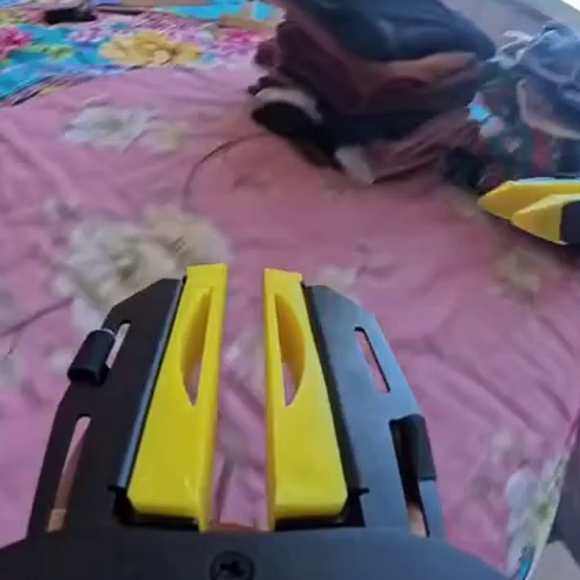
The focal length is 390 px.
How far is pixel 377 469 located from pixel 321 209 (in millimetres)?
417

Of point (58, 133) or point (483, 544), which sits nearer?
point (483, 544)

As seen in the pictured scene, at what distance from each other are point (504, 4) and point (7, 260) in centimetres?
179.8

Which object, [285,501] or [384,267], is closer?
[285,501]

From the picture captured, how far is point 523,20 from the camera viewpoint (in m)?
1.161

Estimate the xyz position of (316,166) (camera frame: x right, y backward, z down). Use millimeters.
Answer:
(39, -525, -170)

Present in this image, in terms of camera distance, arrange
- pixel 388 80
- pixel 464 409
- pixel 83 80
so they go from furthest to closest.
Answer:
pixel 83 80, pixel 388 80, pixel 464 409

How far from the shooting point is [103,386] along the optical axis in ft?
0.251

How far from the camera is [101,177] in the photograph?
394mm

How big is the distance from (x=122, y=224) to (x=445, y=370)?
0.348m

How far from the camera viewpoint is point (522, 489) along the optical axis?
1.017 ft

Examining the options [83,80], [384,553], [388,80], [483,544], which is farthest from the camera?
[83,80]

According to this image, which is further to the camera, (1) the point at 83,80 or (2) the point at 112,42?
(2) the point at 112,42

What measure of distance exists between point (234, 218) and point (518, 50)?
0.543 m

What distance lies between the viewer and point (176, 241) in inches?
14.68

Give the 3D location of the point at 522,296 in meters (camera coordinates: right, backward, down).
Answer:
(0.305, -0.464, 0.012)

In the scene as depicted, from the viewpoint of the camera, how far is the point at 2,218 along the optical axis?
1.061 feet

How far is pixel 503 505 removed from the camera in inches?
11.53

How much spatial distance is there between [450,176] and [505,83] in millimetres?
178

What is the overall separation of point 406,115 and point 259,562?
543 mm

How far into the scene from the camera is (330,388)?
84mm

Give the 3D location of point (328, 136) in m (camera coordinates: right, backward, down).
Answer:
(0.058, -0.529, -0.218)

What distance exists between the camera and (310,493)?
6.5 cm
